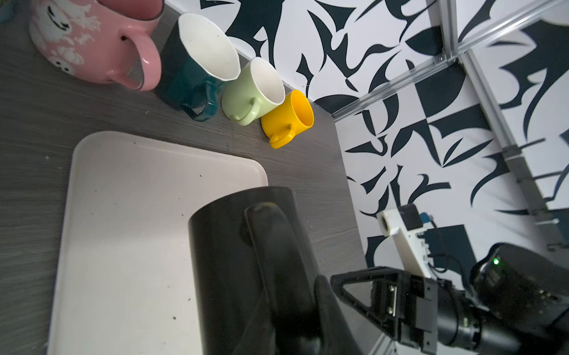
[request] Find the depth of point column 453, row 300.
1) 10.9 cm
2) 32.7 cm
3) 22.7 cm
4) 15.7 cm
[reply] 3) 22.7 cm
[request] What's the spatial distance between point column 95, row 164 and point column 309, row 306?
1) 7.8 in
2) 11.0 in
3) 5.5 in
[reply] 2) 11.0 in
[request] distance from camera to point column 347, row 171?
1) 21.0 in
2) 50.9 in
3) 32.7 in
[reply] 3) 32.7 in
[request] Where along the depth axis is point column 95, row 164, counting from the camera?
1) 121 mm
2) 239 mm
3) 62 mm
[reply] 2) 239 mm
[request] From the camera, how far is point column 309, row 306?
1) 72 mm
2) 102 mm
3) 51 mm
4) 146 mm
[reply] 1) 72 mm
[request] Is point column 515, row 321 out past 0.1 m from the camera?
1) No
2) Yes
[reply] 2) Yes
